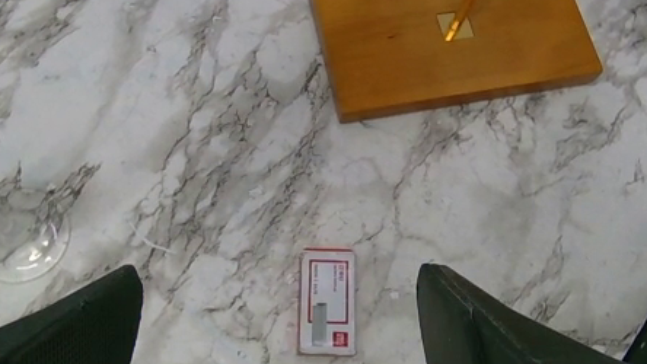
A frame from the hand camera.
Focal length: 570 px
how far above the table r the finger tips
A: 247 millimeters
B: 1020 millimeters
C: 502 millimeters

A

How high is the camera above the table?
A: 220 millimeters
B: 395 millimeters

B

